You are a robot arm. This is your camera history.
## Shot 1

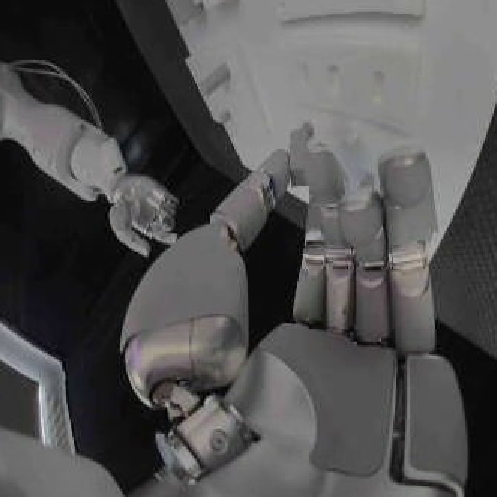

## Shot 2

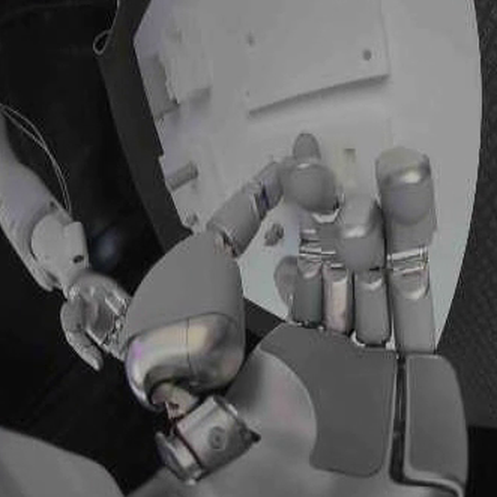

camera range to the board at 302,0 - 7.7cm
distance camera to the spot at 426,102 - 6.6cm
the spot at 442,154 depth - 7.2cm
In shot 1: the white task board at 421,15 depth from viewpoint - 5.0cm
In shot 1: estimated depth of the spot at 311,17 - 10.3cm
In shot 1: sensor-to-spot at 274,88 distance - 18.7cm
